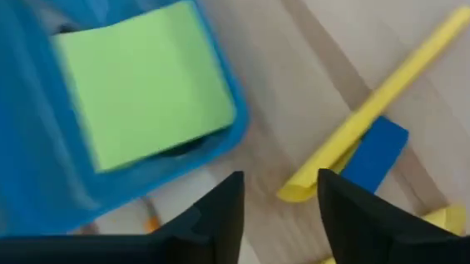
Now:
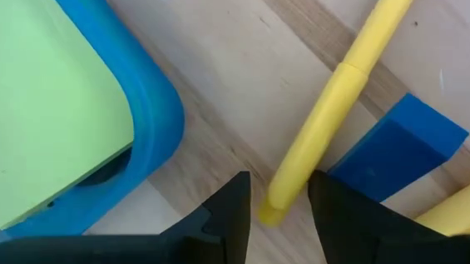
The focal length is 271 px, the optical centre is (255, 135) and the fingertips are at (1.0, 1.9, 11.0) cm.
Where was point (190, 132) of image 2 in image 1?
[248, 134]
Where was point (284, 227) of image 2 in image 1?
[298, 218]
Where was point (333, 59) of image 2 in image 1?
[353, 104]
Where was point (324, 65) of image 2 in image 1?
[347, 105]
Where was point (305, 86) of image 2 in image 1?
[333, 118]
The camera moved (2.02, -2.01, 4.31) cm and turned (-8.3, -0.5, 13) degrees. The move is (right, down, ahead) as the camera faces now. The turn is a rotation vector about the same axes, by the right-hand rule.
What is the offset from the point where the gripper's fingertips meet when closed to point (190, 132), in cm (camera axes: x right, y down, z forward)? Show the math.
In image 1: (248, 134)
Lens distortion: small
Corrected for the turn = (248, 134) rotated by (8.3, 0.5, -13) degrees = (246, 96)
Disparity in x = 246 − 190 = 56 px
Pixels from centre = 246 − 255 = -9 px
Depth = (focal length × move right − pixels from centre × move ahead) ÷ disparity = (271 × 2.02 − (-9) × 4.31) ÷ 56 = (547.42 − (-38.79)) ÷ 56 = 586.21 ÷ 56 = 10.5 cm
Right of the camera = (x − centre x) × depth ÷ focal length = (190 − 255) × 10.5 ÷ 271 = -2.5 cm
Down from the camera = (y − centre y) × depth ÷ focal length = (132 − 135) × 10.5 ÷ 271 = -0.1 cm
Offset = (right, down, depth) − fingertips = (-2.5, -0.1, 10.5) − (1.0, 1.9, 11.0) = (-3.5, -2.0, -0.5) cm
Between the fingers? no
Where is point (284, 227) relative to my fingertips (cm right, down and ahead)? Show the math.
In image 1: (298, 218)
Lens distortion: small
Corrected for the turn = (298, 218) rotated by (8.3, 0.5, -13) degrees = (312, 165)
Disparity in y = 165 − 227 = -62 px
Pixels from centre = 165 − 135 = 30 px
Depth = (focal length × move down − pixels from centre × move ahead) ÷ disparity = (271 × (-2.01) − 30 × 4.31) ÷ (-62) = (-544.71 − 129.3) ÷ (-62) = -674.01 ÷ (-62) = 10.9 cm
Right of the camera = (x − centre x) × depth ÷ focal length = (284 − 255) × 10.9 ÷ 271 = 1.2 cm
Down from the camera = (y − centre y) × depth ÷ focal length = (227 − 135) × 10.9 ÷ 271 = 3.7 cm
Offset = (right, down, depth) − fingertips = (1.2, 3.7, 10.9) − (1.0, 1.9, 11.0) = (0.2, 1.8, -0.1) cm
Between the fingers? maybe
